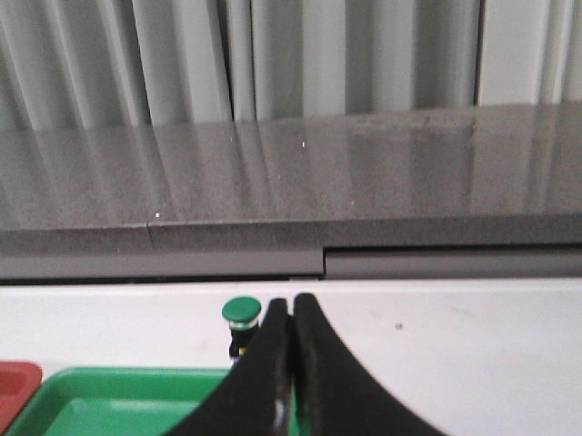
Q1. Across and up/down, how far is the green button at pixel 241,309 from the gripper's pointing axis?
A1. Left by 5.0 centimeters, down by 17.4 centimeters

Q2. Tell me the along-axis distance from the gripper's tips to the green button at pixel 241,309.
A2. ~27.4 centimeters

